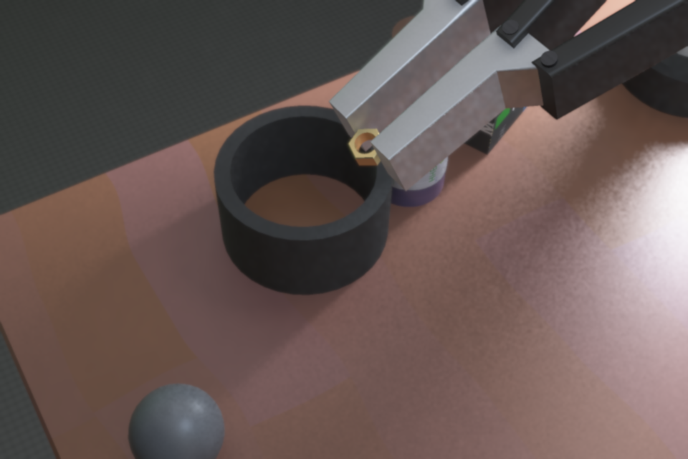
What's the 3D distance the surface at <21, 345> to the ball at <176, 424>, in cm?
About 11.8 centimeters
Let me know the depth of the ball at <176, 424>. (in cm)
About 39.7 centimeters
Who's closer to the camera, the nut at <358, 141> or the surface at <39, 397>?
The nut at <358, 141>
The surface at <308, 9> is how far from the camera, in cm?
About 174.0 centimeters
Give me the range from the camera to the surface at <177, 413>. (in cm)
About 39.9 centimeters
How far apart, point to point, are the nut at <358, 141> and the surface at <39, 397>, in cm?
About 25.6 centimeters
